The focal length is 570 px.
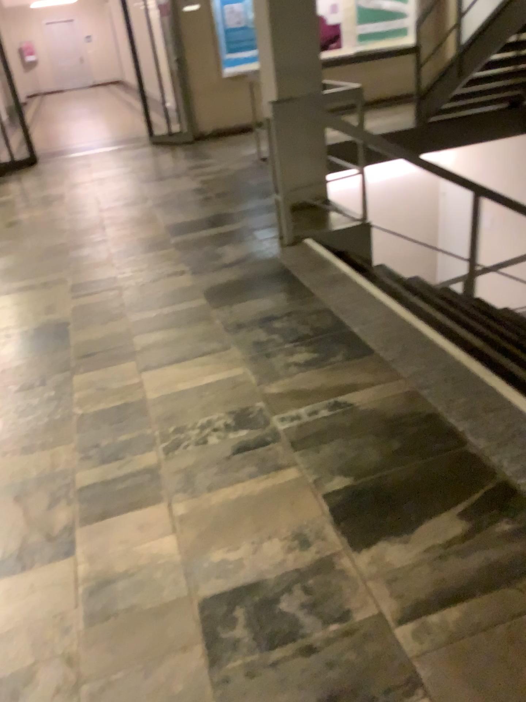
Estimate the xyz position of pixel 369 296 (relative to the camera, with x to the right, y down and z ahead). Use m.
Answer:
(0.59, -0.26, 3.11)

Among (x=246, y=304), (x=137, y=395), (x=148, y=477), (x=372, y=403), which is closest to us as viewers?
(x=148, y=477)

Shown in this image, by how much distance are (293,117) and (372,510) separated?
320 cm

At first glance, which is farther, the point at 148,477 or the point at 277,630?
the point at 148,477

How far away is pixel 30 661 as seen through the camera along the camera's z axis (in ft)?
4.78

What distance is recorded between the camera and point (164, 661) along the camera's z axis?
142 cm

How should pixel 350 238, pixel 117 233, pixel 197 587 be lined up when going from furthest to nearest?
pixel 117 233
pixel 350 238
pixel 197 587

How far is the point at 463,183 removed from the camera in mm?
4266

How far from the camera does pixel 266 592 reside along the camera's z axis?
157 cm

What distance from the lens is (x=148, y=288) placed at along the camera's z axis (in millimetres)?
3600

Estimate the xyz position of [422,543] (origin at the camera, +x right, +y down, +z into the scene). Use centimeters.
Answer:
(46, 57, 164)

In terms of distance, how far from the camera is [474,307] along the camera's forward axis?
11.4 ft

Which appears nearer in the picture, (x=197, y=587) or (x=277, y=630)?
(x=277, y=630)

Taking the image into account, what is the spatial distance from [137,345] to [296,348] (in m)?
0.83

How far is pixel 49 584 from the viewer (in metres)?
1.68

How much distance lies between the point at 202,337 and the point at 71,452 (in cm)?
95

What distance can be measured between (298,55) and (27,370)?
3001 mm

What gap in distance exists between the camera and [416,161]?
427cm

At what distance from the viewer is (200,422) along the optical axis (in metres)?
2.29

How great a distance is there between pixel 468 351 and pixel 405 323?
317 millimetres

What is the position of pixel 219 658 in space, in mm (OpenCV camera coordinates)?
(-105, 773, 1408)

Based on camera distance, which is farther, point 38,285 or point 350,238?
point 350,238

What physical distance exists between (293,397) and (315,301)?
919mm
